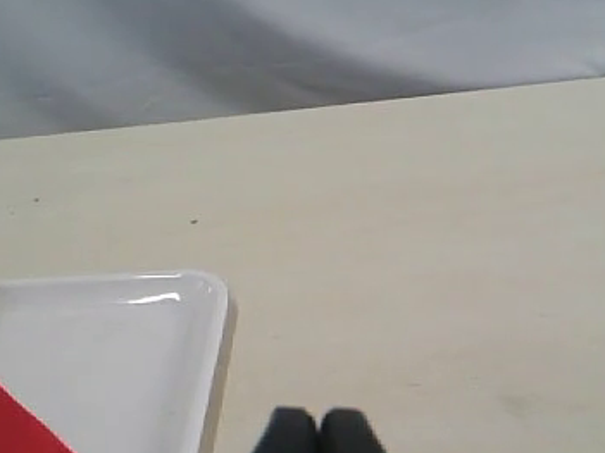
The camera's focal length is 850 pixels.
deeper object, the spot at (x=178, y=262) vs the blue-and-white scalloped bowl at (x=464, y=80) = not visible
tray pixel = (x=152, y=353)
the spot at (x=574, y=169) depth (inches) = 22.3
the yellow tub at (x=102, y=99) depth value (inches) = yellow tub not found
